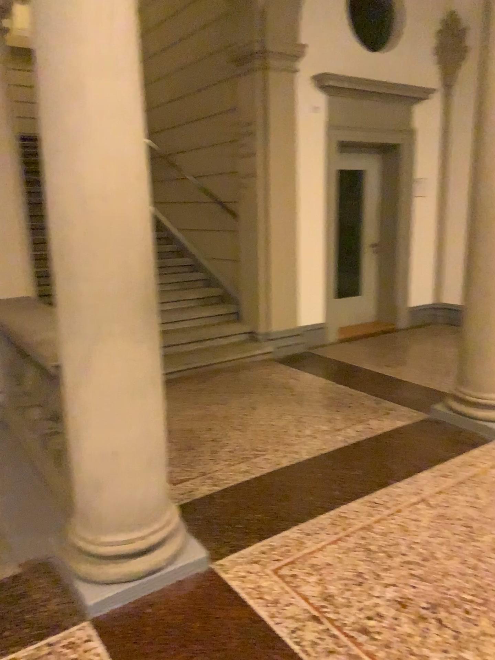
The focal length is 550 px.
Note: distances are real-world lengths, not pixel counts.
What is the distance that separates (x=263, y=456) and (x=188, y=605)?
1.32 m

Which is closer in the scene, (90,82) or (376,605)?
(90,82)

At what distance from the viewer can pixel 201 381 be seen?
15.8ft

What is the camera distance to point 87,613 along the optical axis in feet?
6.81

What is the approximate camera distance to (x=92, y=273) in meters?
1.96

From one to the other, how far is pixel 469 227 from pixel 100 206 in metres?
2.59

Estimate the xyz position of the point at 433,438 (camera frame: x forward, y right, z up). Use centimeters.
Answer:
(352, 120, -74)

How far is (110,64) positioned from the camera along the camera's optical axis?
6.17 feet

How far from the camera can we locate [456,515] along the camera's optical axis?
2639 mm

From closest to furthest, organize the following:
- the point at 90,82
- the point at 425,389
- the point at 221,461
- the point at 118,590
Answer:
the point at 90,82 → the point at 118,590 → the point at 221,461 → the point at 425,389

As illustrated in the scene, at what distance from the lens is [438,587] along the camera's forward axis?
2.15 m

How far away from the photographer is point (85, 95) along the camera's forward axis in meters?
1.85

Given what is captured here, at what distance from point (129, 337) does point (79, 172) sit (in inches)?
24.3

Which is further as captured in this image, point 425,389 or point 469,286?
point 425,389

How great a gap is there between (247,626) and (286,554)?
17.2 inches

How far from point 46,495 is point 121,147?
190 centimetres

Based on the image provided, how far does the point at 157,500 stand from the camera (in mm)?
2258

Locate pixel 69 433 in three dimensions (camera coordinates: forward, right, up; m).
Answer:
(2.10, -0.68, -0.42)

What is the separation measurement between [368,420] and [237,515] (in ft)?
4.95

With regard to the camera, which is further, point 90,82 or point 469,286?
point 469,286

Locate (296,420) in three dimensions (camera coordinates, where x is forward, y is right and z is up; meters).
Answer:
(3.91, 0.36, -0.70)

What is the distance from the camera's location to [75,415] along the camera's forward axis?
2.06 metres

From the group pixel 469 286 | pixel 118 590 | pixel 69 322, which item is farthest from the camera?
pixel 469 286
